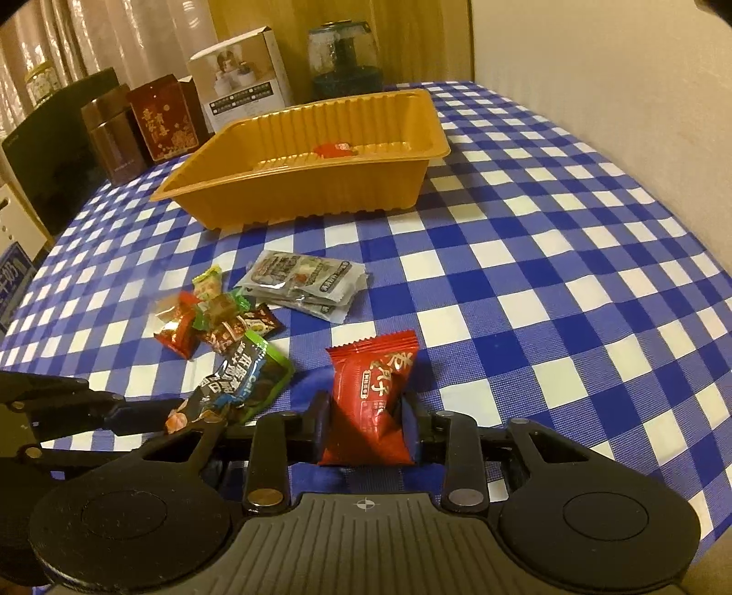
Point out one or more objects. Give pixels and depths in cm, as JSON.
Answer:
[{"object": "dark red tin", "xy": [160, 119], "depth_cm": 46.2}, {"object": "red snack packet", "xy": [373, 389], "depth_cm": 13.3}]

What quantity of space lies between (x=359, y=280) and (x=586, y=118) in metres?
0.40

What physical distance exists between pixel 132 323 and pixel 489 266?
300 millimetres

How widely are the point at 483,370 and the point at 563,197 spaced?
0.22 metres

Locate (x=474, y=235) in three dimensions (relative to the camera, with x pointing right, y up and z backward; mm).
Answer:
(85, 64, -255)

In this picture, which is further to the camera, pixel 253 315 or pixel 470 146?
pixel 470 146

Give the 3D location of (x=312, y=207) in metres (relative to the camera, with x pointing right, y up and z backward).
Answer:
(-0.047, 0.097, -0.292)

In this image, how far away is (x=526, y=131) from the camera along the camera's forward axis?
1.278 ft

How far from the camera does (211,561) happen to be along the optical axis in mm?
39

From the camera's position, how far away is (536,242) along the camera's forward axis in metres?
0.24

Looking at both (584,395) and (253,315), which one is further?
(253,315)

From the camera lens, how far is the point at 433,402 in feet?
0.57

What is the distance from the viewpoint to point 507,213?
27.0cm

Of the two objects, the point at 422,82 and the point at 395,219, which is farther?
the point at 422,82

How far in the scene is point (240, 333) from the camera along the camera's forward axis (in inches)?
8.18

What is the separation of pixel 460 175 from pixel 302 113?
0.716ft

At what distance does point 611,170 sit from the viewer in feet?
0.99

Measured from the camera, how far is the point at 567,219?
255 millimetres
